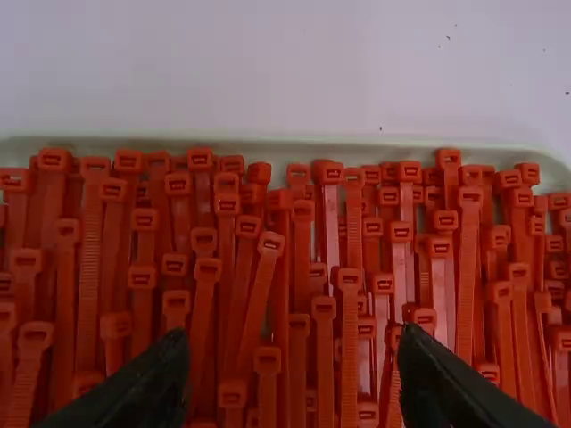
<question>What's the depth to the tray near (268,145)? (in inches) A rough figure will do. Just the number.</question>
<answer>6</answer>
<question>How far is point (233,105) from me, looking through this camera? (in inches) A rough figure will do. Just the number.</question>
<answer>6</answer>
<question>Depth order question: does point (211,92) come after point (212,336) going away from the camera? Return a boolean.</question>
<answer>true</answer>
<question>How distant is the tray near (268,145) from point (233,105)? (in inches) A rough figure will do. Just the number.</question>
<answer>1</answer>
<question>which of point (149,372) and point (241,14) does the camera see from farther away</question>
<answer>point (241,14)</answer>
